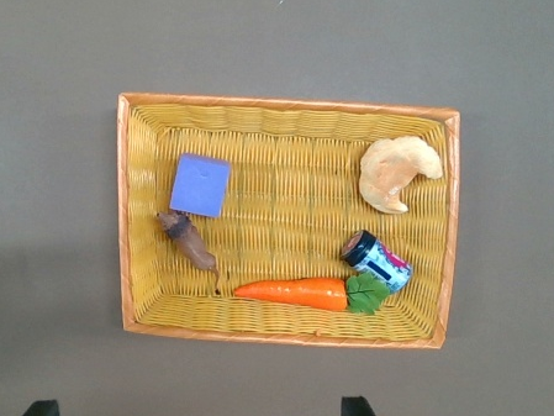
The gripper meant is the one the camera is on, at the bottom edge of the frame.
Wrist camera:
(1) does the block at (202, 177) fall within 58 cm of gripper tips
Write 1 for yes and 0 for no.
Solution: 1
